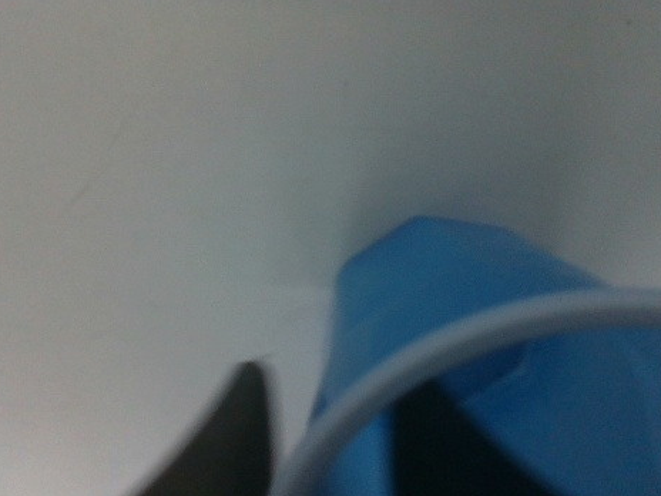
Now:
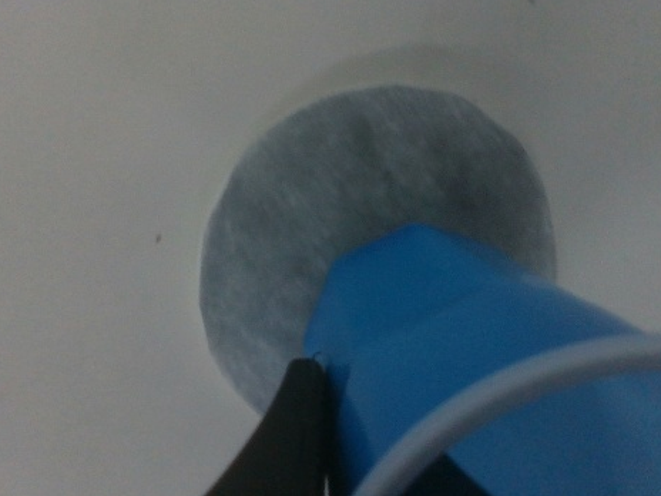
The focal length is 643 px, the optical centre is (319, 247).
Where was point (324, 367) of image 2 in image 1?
on the gripper
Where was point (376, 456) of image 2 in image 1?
on the gripper
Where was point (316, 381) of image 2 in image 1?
on the gripper
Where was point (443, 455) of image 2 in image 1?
on the gripper
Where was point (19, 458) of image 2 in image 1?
out of view
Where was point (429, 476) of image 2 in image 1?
on the gripper
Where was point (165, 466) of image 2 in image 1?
out of view
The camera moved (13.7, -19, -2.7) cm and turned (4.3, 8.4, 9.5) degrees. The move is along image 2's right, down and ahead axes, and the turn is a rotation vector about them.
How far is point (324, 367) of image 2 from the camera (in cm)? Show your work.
Match in image 1: it moves with the camera, so can't triangulate
Depth by eye ≈ 11.5 cm
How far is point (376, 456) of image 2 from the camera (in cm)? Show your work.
Match in image 1: it moves with the camera, so can't triangulate
Depth by eye ≈ 8.2 cm
